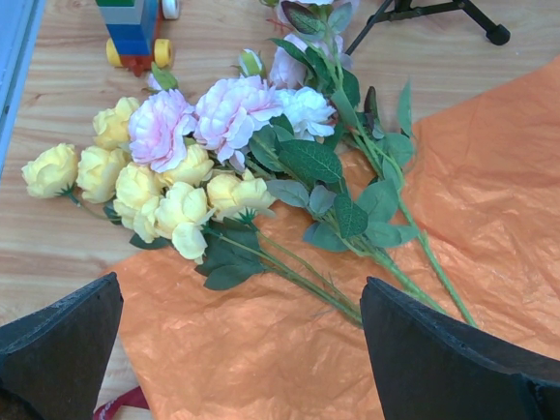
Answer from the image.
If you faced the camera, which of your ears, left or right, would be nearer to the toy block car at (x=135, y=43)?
right
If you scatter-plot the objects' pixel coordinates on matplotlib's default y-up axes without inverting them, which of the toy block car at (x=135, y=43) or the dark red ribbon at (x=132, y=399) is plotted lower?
the toy block car
